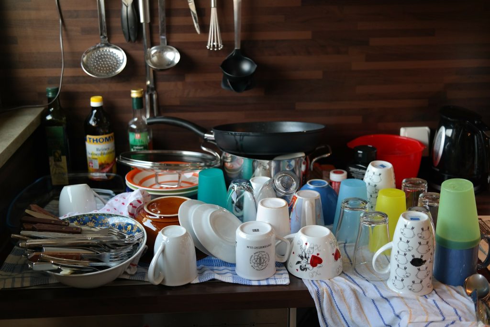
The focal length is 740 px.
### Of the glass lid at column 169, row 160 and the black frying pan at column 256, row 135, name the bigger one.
The black frying pan.

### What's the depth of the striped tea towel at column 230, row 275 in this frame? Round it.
Approximately 1.6 metres.

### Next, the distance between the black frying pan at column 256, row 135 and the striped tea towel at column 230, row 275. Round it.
Approximately 0.4 metres.

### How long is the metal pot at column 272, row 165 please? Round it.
Approximately 0.3 metres.

